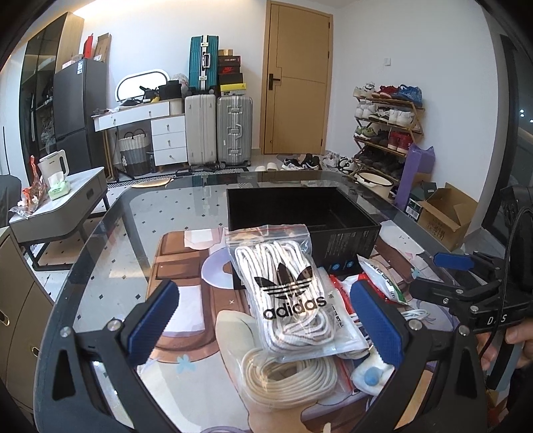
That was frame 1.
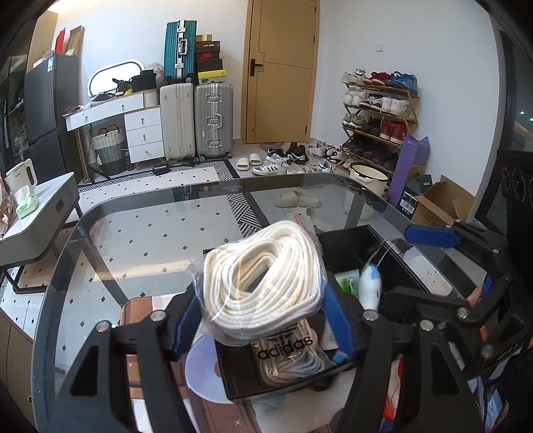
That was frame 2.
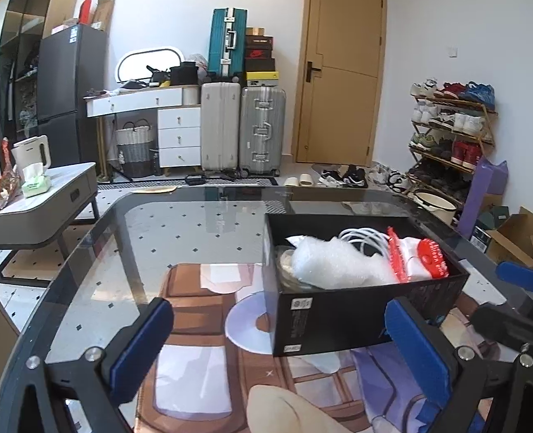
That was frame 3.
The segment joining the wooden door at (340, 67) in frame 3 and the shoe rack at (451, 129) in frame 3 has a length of 1399 mm.
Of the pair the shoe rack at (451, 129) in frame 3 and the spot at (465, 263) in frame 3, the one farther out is the shoe rack at (451, 129) in frame 3.
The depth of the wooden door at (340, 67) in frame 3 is 2162 mm.
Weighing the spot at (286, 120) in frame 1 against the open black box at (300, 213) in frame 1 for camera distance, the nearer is the open black box at (300, 213) in frame 1.
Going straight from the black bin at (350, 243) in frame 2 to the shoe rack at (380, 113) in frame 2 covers 1528 mm.
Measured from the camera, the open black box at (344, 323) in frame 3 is 171 mm away.
